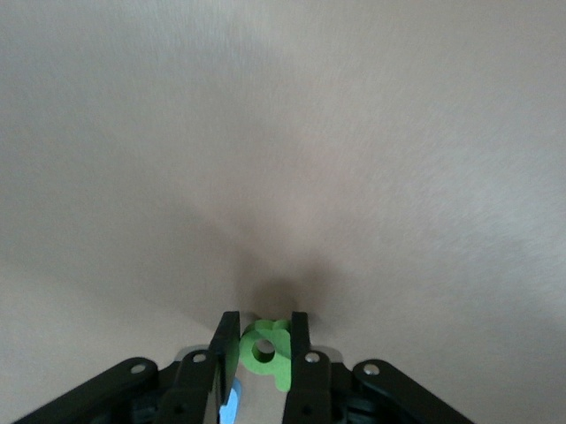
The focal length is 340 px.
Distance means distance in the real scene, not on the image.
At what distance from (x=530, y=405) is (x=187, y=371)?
0.157 m

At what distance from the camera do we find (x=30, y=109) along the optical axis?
0.498 feet

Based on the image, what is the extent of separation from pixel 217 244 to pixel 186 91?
67mm

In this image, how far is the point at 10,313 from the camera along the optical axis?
6.89 inches

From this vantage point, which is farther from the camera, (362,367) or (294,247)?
(294,247)

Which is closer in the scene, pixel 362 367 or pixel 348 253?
pixel 362 367

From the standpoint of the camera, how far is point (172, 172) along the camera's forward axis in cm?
15.1

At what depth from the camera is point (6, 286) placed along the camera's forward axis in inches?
6.77

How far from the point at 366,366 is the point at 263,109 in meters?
0.104

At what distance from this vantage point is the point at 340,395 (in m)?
0.107

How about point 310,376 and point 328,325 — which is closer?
point 310,376

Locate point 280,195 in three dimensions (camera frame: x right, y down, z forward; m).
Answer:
(-0.002, -0.009, 0.149)

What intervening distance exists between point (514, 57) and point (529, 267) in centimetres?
8.5

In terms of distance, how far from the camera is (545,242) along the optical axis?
0.464 feet

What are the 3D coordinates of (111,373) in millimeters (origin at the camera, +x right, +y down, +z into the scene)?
(-55, 50, 108)

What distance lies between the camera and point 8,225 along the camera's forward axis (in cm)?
16.5

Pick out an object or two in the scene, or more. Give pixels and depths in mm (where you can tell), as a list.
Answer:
- small green lower-case letter [265, 352]: 158 mm
- blue letter [227, 405]

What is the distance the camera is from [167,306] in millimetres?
165
